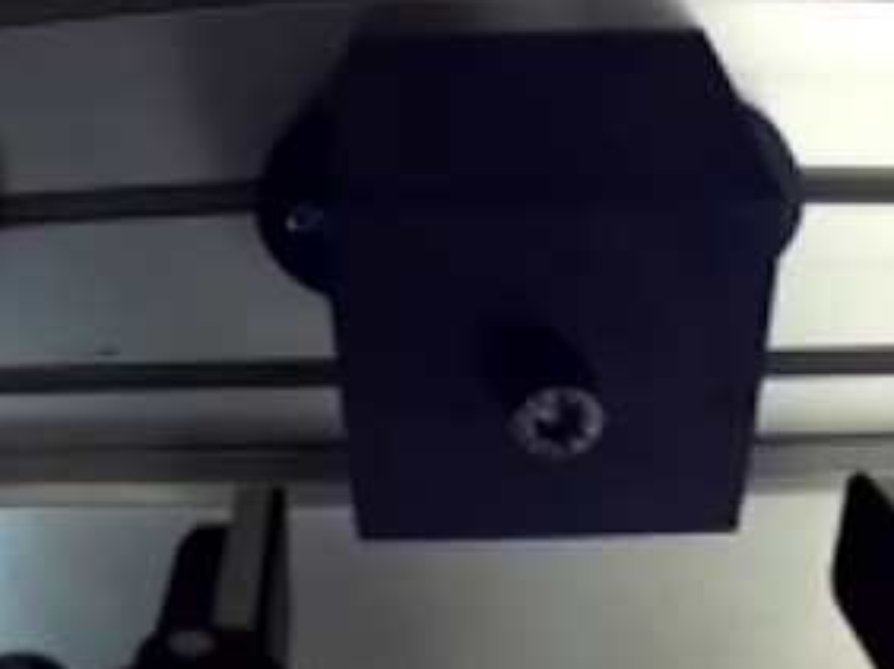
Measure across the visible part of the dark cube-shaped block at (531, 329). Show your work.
Real span ≈ 9.8 cm
Endpoints: (531, 33), (531, 537)
Span in the image = 537 − 33 = 504 px
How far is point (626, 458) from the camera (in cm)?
21.7
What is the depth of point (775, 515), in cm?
30.6
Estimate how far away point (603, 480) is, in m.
0.221
